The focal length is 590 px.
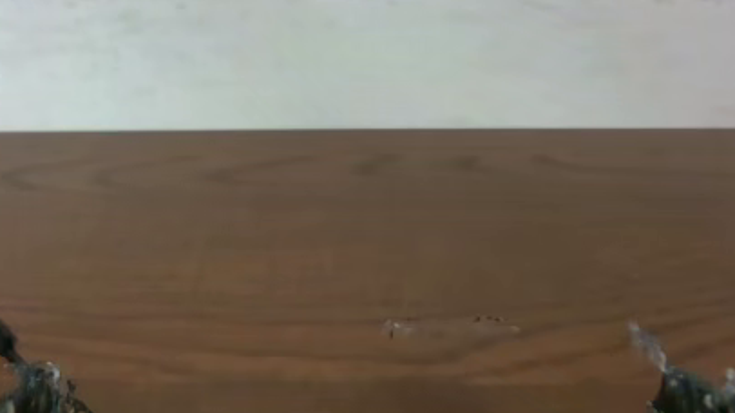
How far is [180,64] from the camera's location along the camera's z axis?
58.3cm

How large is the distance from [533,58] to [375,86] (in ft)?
0.517

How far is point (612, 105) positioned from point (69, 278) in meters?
0.530

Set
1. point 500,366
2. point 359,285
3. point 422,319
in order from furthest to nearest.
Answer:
point 359,285 > point 422,319 > point 500,366

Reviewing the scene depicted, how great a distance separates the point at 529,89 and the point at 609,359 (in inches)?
13.18

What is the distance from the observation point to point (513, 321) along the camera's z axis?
36.8 cm

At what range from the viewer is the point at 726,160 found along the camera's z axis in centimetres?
56.6

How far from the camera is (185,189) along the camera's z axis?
0.510 m

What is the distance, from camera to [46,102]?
1.966 ft

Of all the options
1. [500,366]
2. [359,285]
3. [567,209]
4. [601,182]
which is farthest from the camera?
[601,182]

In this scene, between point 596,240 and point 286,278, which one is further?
point 596,240

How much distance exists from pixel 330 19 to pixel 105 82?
239 mm

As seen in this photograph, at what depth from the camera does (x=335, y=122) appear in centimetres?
61.6

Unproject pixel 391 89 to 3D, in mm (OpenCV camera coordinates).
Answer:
(24, -119, 601)

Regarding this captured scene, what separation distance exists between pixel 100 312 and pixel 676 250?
0.404 metres

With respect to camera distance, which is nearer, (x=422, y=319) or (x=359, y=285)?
(x=422, y=319)

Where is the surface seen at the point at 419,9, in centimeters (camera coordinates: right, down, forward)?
(4.9, -18.7, 56.4)

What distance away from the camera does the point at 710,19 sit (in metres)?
0.574

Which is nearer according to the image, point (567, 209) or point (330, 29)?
point (567, 209)

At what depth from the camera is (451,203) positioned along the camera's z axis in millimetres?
492

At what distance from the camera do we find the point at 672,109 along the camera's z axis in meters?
0.618

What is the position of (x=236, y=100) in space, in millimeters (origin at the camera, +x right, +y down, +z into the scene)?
(-136, -109, 603)

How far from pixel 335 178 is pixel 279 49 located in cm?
15.0
